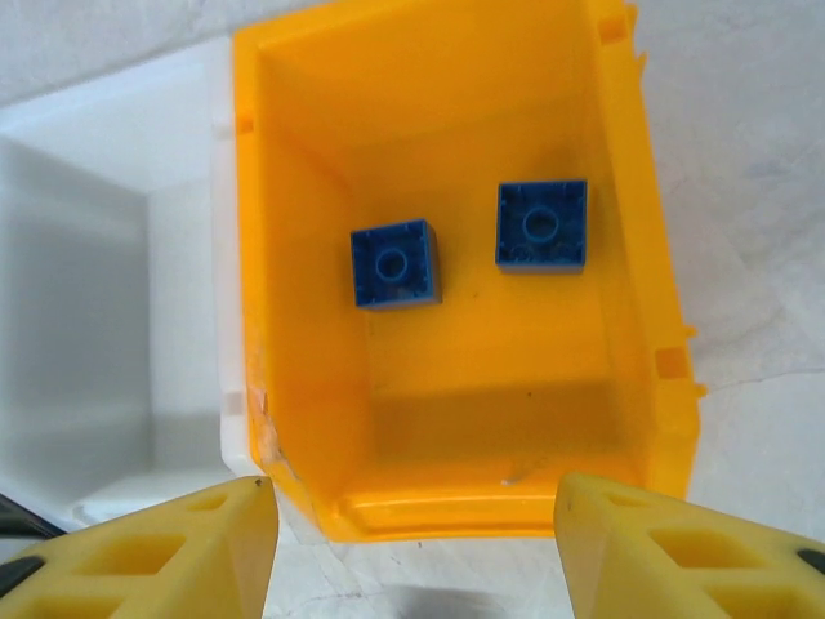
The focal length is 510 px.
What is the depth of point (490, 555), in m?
0.203
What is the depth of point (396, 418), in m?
0.218
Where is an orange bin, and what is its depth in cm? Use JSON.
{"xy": [450, 374], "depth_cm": 21.3}
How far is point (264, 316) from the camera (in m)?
0.156
